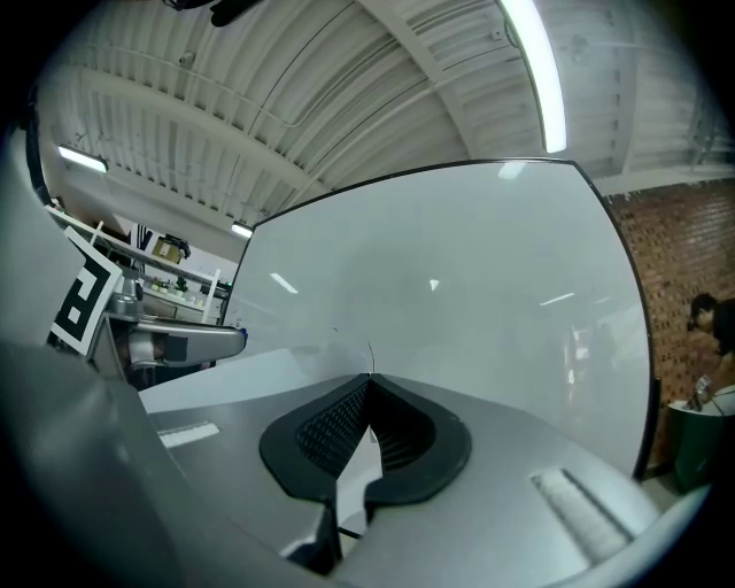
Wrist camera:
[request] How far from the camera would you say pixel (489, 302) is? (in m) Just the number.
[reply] 0.234
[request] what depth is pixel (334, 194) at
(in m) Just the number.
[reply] 0.483
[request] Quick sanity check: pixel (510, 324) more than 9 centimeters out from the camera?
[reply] yes
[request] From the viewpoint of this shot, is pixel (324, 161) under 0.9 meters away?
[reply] no
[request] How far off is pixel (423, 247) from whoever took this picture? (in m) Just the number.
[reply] 0.307
